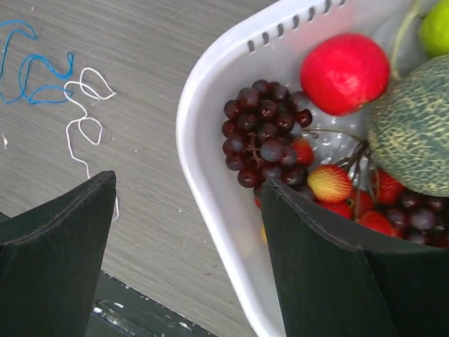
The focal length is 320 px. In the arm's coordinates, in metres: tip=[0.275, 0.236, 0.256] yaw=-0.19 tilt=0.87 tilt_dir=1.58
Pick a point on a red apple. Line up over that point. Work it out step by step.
Red apple: at (340, 71)
Spot straight below the gripper: (227, 157)
Gap right in the image ≈ 0.103 m
Gap up in the image ≈ 0.081 m
Image right, in the arm's axes = (cos(yaw), sin(yaw)) = (cos(-0.19), sin(-0.19)) = (0.982, -0.189)
Image up, in the arm's axes = (-sin(yaw), cos(yaw)) = (0.189, 0.982)
Move = gap right × image right + gap up × image up = 0.103 × (0.982, -0.189) + 0.081 × (0.189, 0.982) = (0.116, 0.060) m
Goal = tip + move = (0.275, 0.236) + (0.116, 0.060) = (0.391, 0.296) m
Distance to move = √(0.116² + 0.060²) = 0.131 m
Already lined up (within 0.02 m)? 0.131 ≥ 0.02, so no
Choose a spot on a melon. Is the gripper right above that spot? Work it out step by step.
Melon: at (417, 131)
Spot straight below the gripper: (227, 157)
Gap right in the image ≈ 0.152 m
Gap up in the image ≈ 0.026 m
Image right, in the arm's axes = (cos(yaw), sin(yaw)) = (cos(-0.19), sin(-0.19)) = (0.982, -0.189)
Image up, in the arm's axes = (-sin(yaw), cos(yaw)) = (0.189, 0.982)
Move = gap right × image right + gap up × image up = 0.152 × (0.982, -0.189) + 0.026 × (0.189, 0.982) = (0.154, -0.003) m
Goal = tip + move = (0.275, 0.236) + (0.154, -0.003) = (0.429, 0.233) m
Distance to move = √(0.154² + (-0.003)²) = 0.154 m
Lined up (within 0.02 m)? 0.154 ≥ 0.02, so no
